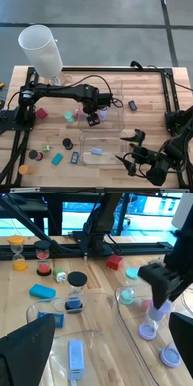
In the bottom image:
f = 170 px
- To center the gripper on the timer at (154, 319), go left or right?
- right
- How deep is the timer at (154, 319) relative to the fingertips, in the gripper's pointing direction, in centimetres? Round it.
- ~24cm
